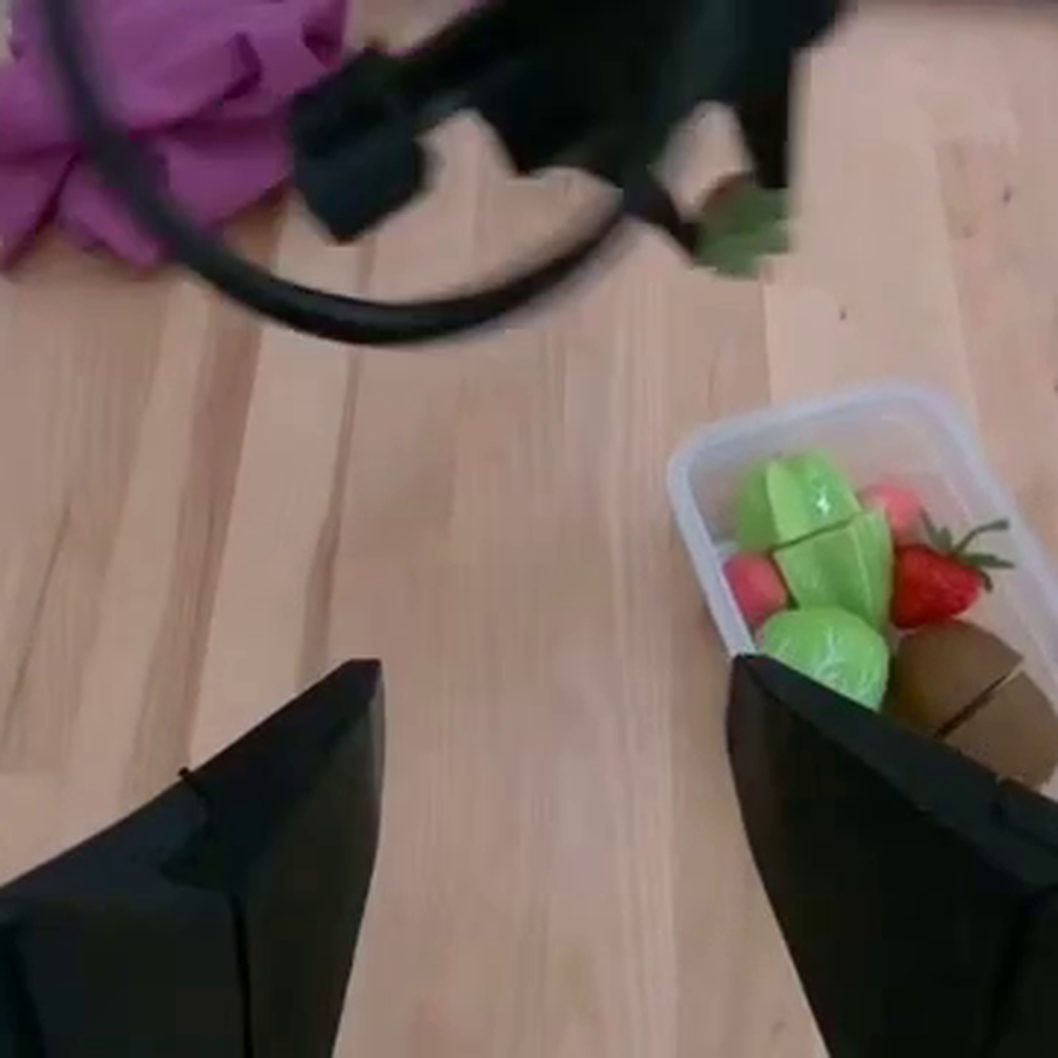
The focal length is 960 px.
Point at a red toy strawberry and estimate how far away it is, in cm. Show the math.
Location: (944, 577)
Opposite edges: (895, 572), (989, 576)
Size in pixels = sqrt((989 - 895)**2 + (576 - 572)**2) = 94 px
Real size ~ 3.3 cm
Depth = focal length * real size / size in pixels = 960 * 3.3 / 94 = 33.7 cm
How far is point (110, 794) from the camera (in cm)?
36.1
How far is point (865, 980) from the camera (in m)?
0.076
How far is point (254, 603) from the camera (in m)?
0.391
